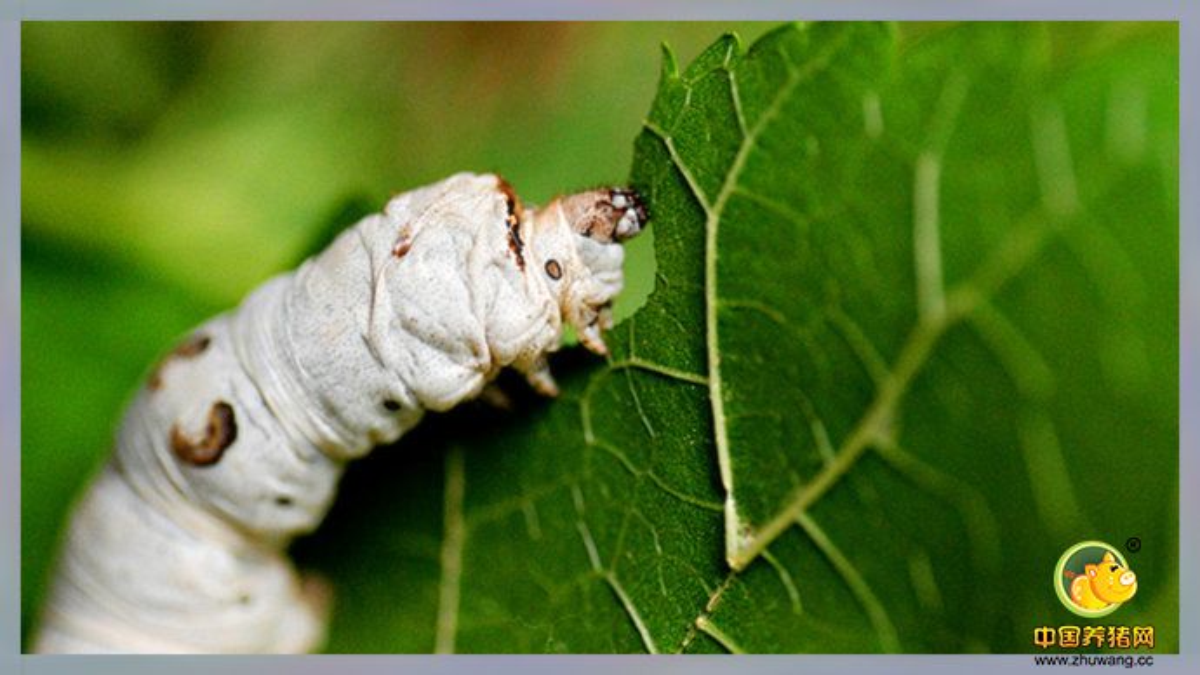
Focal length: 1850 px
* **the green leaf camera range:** 0.11 metres
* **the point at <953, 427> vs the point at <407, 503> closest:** the point at <953, 427>
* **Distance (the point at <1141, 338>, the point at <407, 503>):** 0.05 metres
